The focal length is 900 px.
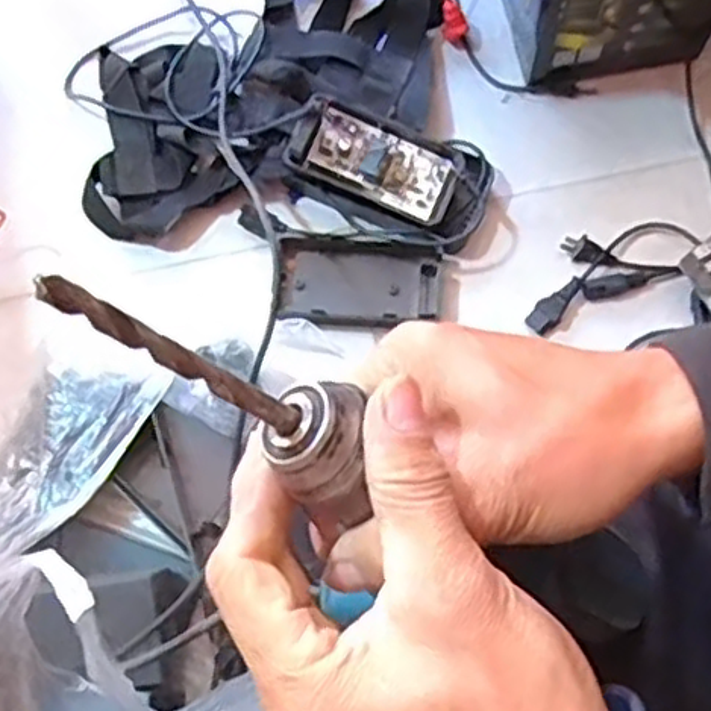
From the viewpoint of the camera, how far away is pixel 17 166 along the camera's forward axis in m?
0.942

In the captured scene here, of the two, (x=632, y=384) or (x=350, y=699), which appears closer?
(x=350, y=699)

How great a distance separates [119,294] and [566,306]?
447mm

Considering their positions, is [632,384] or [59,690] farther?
[59,690]

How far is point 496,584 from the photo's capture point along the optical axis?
251mm

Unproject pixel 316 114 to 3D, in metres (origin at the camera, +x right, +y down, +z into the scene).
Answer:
(-0.037, -0.227, 0.848)

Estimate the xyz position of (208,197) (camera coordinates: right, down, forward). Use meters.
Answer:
(-0.151, -0.162, 0.926)

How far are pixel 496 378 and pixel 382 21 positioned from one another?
769 millimetres

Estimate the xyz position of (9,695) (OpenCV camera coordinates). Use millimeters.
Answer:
(-223, 219, 585)

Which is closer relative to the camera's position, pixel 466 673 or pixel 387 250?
pixel 466 673

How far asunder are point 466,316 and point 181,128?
339 mm

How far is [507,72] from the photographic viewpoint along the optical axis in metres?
0.964

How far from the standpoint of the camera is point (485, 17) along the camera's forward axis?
3.214 ft

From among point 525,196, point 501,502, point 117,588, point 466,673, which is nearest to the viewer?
point 466,673

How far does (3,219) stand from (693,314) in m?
0.674

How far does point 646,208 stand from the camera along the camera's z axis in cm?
91.1

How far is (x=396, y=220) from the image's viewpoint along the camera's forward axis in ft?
2.920

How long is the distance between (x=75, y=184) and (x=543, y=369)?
74.5 centimetres

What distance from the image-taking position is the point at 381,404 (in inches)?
10.48

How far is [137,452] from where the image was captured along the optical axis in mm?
826

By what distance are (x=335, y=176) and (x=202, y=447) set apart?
29.1cm

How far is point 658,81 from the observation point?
3.081 feet

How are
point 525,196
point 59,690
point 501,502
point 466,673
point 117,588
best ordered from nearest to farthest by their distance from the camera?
point 466,673, point 501,502, point 59,690, point 117,588, point 525,196
